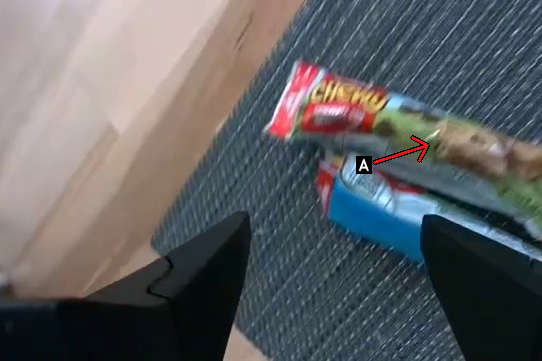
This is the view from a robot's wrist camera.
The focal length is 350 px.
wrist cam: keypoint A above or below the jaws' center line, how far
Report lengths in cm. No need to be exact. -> 2 cm up
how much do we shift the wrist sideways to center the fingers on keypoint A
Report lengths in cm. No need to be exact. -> 3 cm to the right
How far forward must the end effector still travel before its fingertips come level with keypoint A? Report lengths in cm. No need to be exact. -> 3 cm
